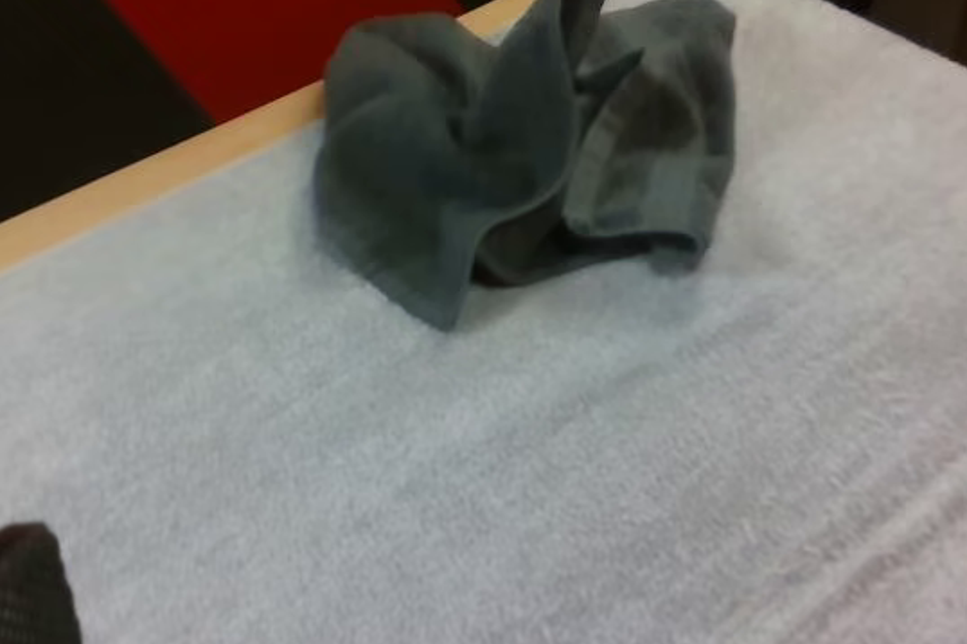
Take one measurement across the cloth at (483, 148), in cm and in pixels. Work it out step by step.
Physical span ≈ 24.7 cm
Opposite edges: (316, 192), (732, 85)
Apparent span = √((732 − 316)² + (192 − 85)²) = 430 px
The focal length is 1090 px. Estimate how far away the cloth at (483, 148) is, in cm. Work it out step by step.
Distance = focal length × physical span / apparent span = 1090 × 24.7 / 430 = 62.6 cm
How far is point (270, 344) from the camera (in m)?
0.59
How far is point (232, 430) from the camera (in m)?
0.55
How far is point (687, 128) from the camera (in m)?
0.62
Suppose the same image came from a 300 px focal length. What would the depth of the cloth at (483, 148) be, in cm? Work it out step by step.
Distance = focal length × physical span / apparent span = 300 × 24.7 / 430 = 17.2 cm
